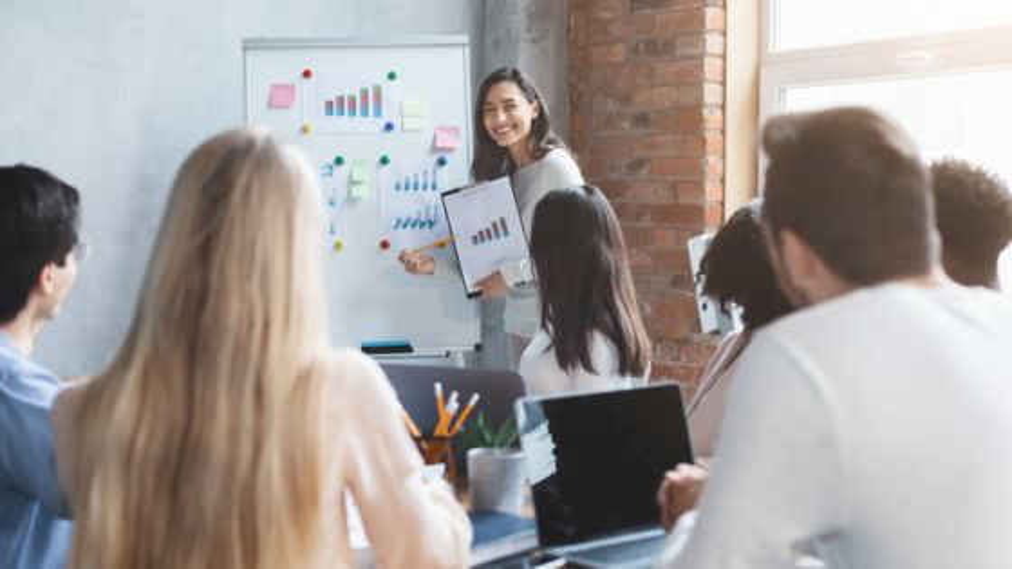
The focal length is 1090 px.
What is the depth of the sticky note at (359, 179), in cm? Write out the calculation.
Edge pixels: (360, 160), (357, 199)
Actual size across the view: about 12.6 cm
Apparent size = sqrt((360 - 357)^2 + (199 - 160)^2) = 39 px
Distance = focal length * actual size / apparent size = 1090 * 12.6 / 39 = 352.2 cm
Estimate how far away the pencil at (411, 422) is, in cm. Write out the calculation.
Edge pixels: (401, 409), (421, 437)
Actual size across the view: about 5.8 cm
Apparent size = sqrt((421 - 401)^2 + (437 - 409)^2) = 34 px
Distance = focal length * actual size / apparent size = 1090 * 5.8 / 34 = 185.9 cm
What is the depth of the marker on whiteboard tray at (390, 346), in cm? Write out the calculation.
Edge pixels: (360, 348), (413, 346)
Actual size across the view: about 17.1 cm
Apparent size = sqrt((413 - 360)^2 + (348 - 346)^2) = 53 px
Distance = focal length * actual size / apparent size = 1090 * 17.1 / 53 = 351.7 cm
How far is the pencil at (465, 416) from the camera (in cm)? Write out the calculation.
Edge pixels: (477, 393), (451, 436)
Actual size across the view: about 8.4 cm
Apparent size = sqrt((477 - 451)^2 + (436 - 393)^2) = 50 px
Distance = focal length * actual size / apparent size = 1090 * 8.4 / 50 = 183.1 cm
